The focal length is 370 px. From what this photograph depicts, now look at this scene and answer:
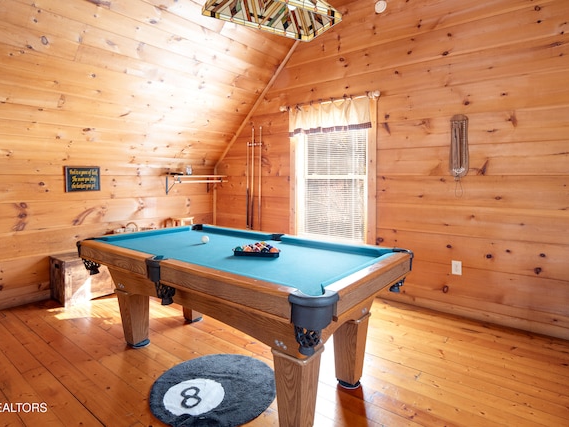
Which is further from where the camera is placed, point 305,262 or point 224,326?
point 224,326

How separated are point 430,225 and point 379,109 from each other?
3.94ft

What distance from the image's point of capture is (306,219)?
4.30 meters

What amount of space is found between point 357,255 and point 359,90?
209cm

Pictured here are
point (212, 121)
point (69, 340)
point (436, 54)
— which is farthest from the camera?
point (212, 121)

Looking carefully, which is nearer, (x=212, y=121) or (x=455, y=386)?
(x=455, y=386)

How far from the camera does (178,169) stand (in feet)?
15.6

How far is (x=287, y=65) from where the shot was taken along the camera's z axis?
167 inches

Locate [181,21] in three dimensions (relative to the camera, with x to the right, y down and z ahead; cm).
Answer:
(-87, -162, 312)

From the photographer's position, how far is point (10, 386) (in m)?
2.15

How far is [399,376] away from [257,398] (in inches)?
35.0

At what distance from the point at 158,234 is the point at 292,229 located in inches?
68.9

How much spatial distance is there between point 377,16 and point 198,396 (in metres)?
3.50

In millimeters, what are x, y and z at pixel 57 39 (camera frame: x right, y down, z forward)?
(-1646, -1261, 2670)

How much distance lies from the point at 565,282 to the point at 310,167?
2506mm

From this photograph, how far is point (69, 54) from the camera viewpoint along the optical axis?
9.20ft

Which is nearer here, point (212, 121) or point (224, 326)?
point (224, 326)

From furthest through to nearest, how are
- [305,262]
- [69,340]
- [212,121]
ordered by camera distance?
[212,121] → [69,340] → [305,262]

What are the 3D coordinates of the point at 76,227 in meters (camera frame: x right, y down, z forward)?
(-2.16, 0.15, 3.82)

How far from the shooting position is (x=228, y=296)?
5.54ft

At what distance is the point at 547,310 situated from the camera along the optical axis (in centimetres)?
288

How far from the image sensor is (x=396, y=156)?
3.52 metres

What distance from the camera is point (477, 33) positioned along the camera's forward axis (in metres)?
3.03
